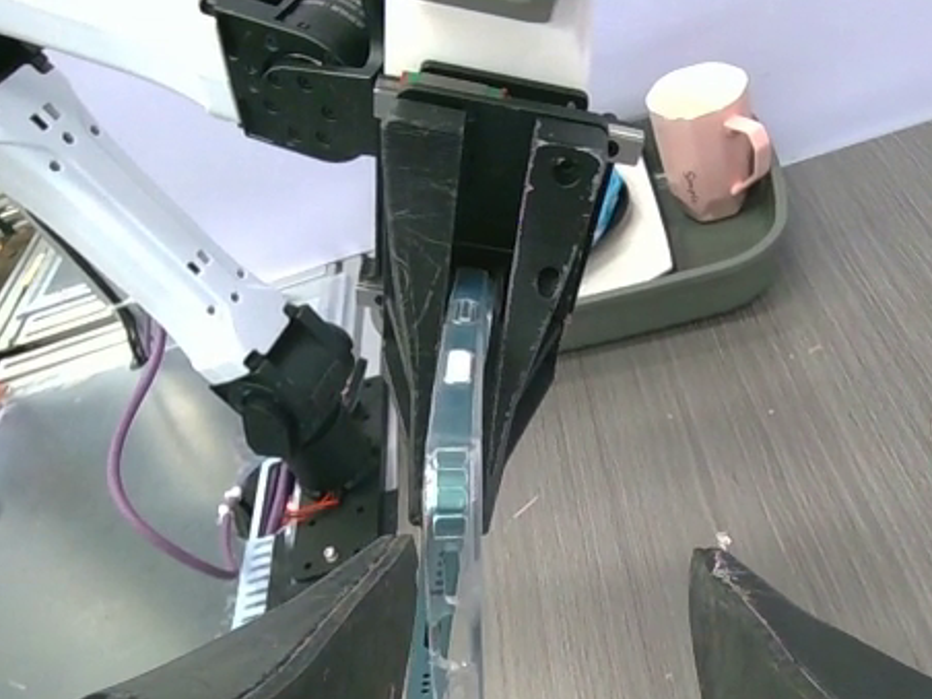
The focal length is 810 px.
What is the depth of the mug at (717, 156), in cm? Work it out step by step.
Actual size ≈ 12.4 cm
Endpoints: (688, 66), (736, 211)
Apparent size = sqrt((736 - 688)^2 + (211 - 66)^2) = 153 px
Distance from the camera = focal length * actual size / apparent size = 810 * 12.4 / 153 = 65.6 cm
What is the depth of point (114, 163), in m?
0.457
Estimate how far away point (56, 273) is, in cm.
103.9
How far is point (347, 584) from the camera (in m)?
0.117
